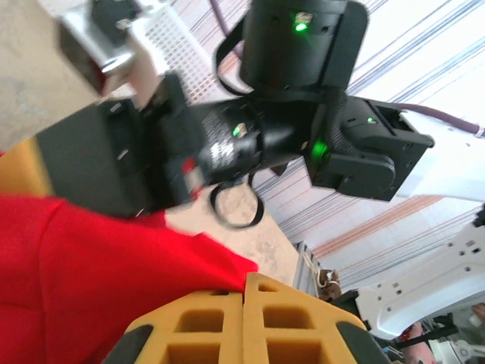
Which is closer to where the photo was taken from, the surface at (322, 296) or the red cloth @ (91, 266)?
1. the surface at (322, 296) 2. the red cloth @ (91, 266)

2. the red cloth @ (91, 266)

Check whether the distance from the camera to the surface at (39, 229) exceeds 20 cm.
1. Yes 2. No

2. No

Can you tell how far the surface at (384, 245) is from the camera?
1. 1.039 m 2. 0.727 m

2. 0.727 m

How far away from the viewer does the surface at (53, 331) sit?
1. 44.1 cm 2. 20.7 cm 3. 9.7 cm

3. 9.7 cm

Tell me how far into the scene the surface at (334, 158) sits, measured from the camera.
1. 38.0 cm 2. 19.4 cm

2. 19.4 cm

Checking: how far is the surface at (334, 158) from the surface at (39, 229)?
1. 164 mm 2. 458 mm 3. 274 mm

1. 164 mm

